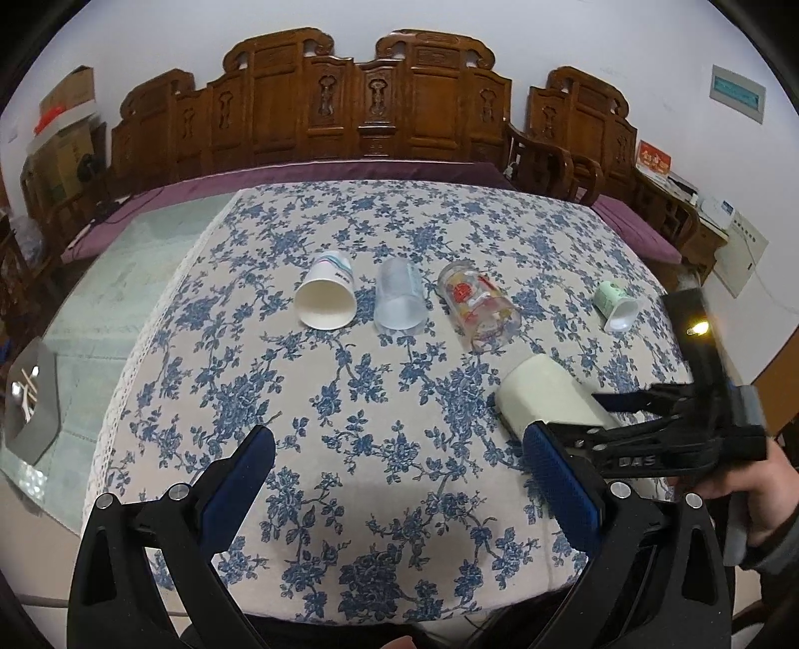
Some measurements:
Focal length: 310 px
[request] Estimate the camera's range to the small green cup at (x=615, y=306). Round it.
[reply] ~14in
[request] The white paper cup at (x=327, y=297) less wide than 5in?
[reply] yes
[request] Straight-line distance, the flowered tablecloth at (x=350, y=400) to the small green cup at (x=615, y=306)? Round it.
[reply] ~15in
